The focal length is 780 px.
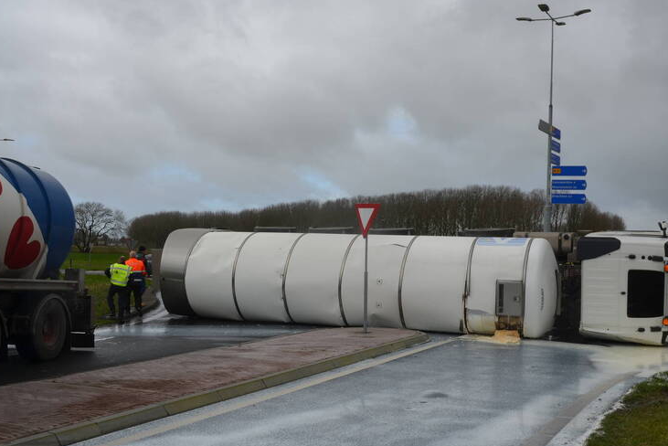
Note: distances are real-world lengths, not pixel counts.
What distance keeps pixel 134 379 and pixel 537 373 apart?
18.6ft

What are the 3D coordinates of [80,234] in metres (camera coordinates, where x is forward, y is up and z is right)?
(76.26, -1.14, -24.98)

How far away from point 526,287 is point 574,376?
480 cm

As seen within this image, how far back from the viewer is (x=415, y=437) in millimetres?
7085

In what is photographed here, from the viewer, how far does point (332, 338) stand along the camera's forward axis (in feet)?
46.6

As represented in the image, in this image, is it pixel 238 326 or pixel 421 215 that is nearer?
pixel 238 326

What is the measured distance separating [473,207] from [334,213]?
1698 centimetres

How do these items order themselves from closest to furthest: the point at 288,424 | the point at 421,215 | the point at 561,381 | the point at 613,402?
the point at 288,424, the point at 613,402, the point at 561,381, the point at 421,215

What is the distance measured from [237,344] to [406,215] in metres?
48.0

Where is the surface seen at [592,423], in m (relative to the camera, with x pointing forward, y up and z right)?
(7.72, -2.00, 2.57)

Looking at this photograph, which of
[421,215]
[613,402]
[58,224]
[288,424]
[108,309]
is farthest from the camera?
[421,215]

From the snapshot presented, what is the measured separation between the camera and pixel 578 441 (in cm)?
690

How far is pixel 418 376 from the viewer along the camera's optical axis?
35.0 feet

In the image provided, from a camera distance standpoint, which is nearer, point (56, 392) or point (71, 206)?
point (56, 392)

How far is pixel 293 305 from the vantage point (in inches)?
700

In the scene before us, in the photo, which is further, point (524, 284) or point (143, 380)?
point (524, 284)

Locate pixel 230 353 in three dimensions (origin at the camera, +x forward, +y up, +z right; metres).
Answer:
(11.98, -2.02, -1.60)

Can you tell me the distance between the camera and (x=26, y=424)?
6.89m

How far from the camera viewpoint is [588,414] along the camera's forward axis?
26.9ft

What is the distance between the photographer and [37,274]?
12.3 metres

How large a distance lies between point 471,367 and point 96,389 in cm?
560

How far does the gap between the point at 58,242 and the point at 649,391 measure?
354 inches

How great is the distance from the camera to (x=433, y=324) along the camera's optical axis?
1642 cm
